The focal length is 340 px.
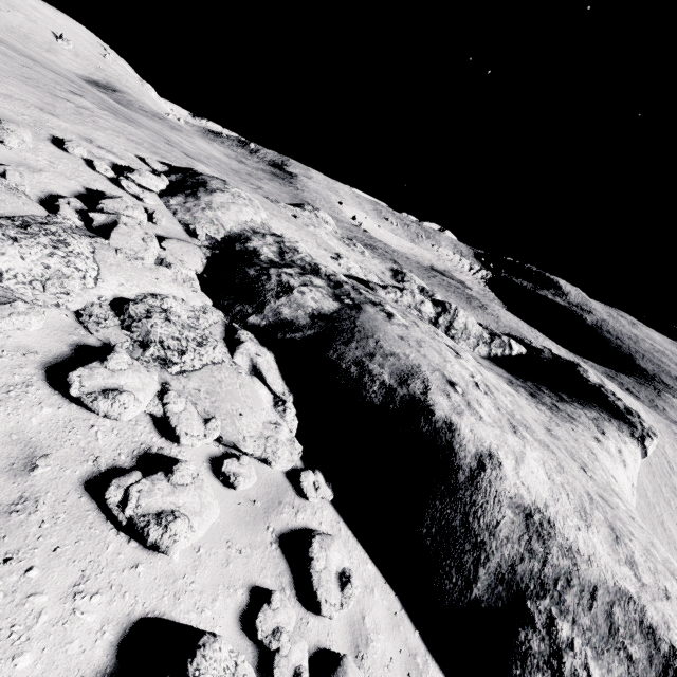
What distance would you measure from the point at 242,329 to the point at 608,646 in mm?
8249

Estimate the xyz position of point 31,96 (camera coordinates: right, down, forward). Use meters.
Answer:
(-8.23, -6.48, 9.07)

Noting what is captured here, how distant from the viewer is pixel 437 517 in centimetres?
573

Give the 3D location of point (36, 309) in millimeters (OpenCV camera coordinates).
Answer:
(-3719, -358, 4168)

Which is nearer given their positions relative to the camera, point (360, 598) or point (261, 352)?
point (360, 598)

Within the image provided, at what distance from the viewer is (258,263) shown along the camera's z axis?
852 centimetres

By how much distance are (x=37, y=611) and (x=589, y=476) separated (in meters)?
11.4

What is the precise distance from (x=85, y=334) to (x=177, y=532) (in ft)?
9.75

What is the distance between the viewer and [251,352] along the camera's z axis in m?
6.31

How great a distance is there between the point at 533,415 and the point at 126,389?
11908mm

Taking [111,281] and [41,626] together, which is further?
[111,281]

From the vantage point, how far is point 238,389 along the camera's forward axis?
5414 mm

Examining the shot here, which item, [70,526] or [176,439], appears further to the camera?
[176,439]

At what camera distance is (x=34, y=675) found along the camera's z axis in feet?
7.75

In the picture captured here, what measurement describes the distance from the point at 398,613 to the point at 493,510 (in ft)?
7.37

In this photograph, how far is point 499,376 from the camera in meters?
17.2

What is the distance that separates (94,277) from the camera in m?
5.06

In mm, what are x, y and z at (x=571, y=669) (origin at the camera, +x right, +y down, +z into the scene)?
(3550, 5032, 5152)

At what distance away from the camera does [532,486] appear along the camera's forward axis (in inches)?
247

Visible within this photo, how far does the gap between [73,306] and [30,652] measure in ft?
12.6

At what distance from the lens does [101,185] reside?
25.7 feet

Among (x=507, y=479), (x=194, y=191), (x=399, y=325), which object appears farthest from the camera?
(x=194, y=191)

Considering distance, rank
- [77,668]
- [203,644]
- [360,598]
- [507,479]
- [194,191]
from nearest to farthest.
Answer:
[77,668] → [203,644] → [360,598] → [507,479] → [194,191]
